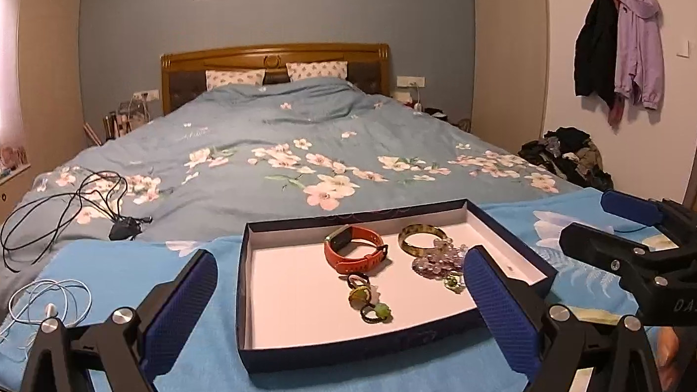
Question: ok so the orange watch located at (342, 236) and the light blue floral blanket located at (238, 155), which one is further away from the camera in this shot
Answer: light blue floral blanket

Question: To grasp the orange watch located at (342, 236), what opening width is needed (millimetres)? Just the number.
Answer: 69

